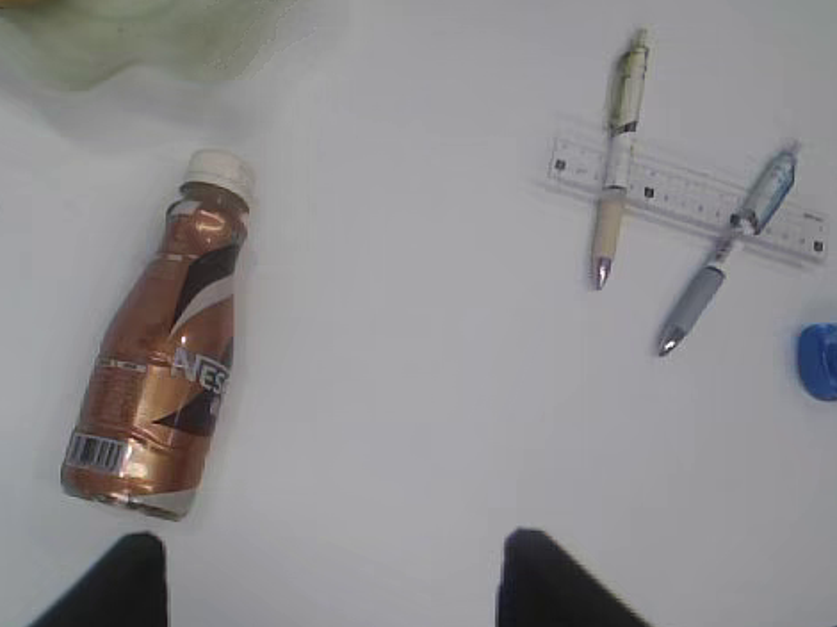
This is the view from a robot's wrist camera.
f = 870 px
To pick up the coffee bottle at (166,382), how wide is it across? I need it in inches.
2.1 in
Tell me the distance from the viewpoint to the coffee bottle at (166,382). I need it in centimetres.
36.0 cm
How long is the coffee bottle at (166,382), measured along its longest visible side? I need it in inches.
6.3 in
